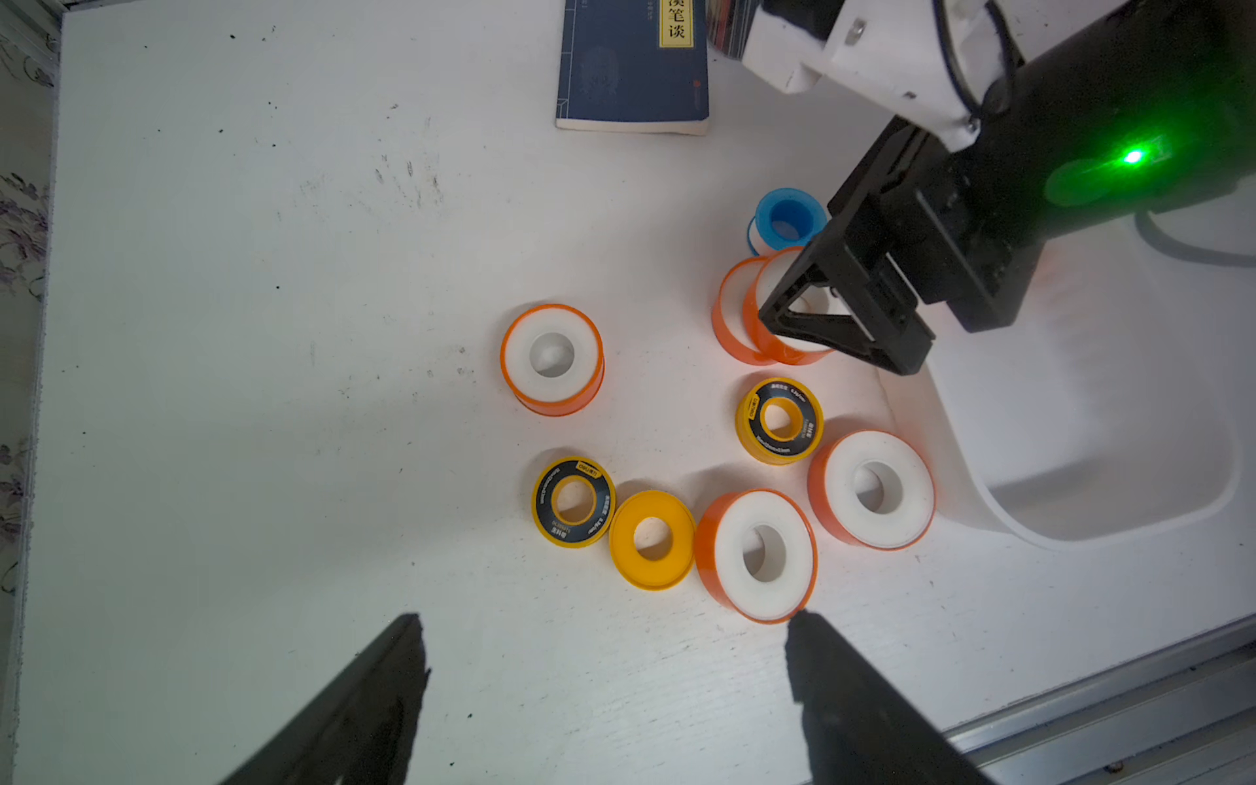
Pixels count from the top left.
Query: Treated as a south-up map, would the orange-rimmed roll at <551, 345> lie to the south of the outermost orange roll at <870, 481>?
Result: yes
Query: With x increasing toward the image's left edge, which of the outermost orange roll at <870, 481> or the orange-rimmed roll at <551, 345> has the smaller x?
Result: the outermost orange roll
Query: If the goal is to get the outermost orange roll at <870, 481> nearer the photo's vertical midline, should I tap its left or right side?
Result: right
